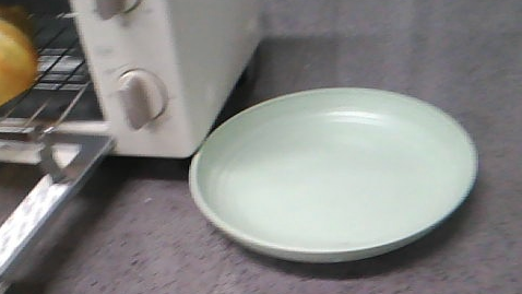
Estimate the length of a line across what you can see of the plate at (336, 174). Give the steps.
Actual span ≈ 19.0 cm
Edges: (190, 175), (475, 175)
Apparent span = 475 - 190 = 285 px
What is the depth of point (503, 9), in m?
0.610
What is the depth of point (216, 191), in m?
0.394
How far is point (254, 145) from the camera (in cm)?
43.7
